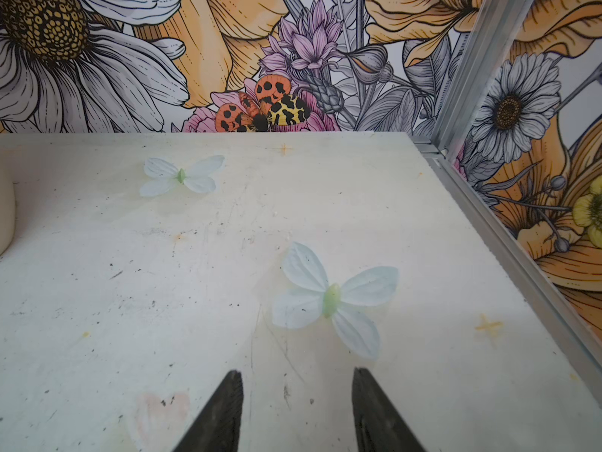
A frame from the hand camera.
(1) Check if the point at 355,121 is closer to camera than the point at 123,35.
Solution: nope
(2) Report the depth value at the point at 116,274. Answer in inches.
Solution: 8.6 in
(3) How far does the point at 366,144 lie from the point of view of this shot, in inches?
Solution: 15.5 in
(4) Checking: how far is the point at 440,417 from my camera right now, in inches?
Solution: 6.1 in
